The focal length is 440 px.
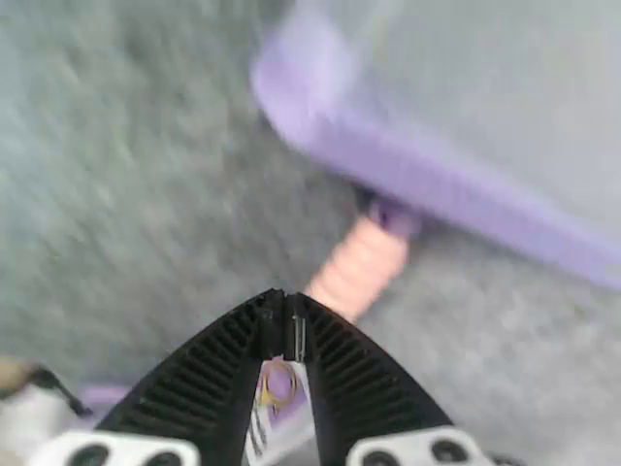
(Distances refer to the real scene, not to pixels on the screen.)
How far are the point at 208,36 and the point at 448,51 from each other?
0.155 feet

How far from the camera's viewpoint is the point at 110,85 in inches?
3.36

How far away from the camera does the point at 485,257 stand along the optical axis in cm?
12.2

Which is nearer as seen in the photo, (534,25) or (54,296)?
(534,25)

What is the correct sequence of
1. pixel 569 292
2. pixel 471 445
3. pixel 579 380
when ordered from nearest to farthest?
pixel 471 445
pixel 569 292
pixel 579 380

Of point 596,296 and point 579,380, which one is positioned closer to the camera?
point 596,296

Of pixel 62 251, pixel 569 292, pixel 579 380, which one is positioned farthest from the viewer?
pixel 579 380

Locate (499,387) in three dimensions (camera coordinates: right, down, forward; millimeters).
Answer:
(66, 57, 162)

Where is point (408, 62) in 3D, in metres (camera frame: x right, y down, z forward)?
(0.018, -0.035, 0.090)

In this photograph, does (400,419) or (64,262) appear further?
(64,262)

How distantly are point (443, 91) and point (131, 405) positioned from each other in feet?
0.293

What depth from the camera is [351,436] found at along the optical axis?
0.267 feet

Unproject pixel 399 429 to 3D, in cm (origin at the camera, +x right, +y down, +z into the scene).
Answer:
(1.5, 3.7, 8.2)

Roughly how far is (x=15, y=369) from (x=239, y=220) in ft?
0.290

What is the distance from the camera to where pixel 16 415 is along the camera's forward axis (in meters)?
0.135

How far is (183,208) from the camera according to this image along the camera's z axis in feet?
0.337

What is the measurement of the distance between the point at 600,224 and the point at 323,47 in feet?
0.301

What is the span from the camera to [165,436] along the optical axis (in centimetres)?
7.8

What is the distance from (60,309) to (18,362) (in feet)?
0.094

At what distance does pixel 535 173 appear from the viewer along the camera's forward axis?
0.109 m

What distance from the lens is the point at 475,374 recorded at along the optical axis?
154mm

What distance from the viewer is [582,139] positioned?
10.4 centimetres

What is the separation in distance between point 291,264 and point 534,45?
0.245ft
